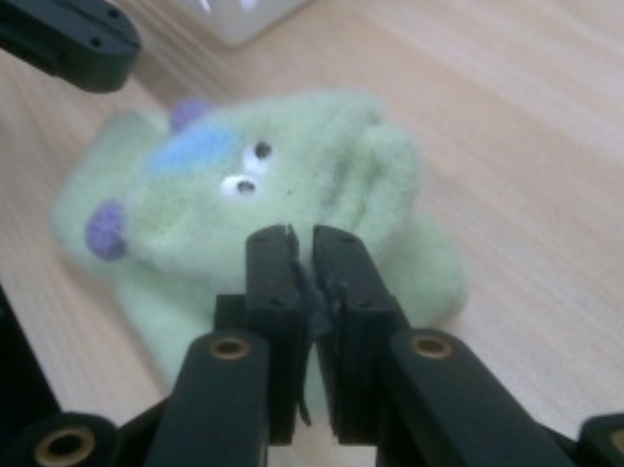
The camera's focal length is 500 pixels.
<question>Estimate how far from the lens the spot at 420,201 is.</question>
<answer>about 178 millimeters</answer>
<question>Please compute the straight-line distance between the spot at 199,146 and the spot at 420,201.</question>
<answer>about 89 millimeters</answer>
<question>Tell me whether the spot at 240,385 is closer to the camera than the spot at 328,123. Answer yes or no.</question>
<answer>yes</answer>
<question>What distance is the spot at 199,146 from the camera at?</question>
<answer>about 117 millimeters</answer>
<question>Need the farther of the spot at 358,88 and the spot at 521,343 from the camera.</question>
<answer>the spot at 358,88</answer>
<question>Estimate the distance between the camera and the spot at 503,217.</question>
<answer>about 171 millimeters</answer>
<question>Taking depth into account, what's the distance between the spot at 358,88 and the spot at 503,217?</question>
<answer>about 77 millimeters</answer>
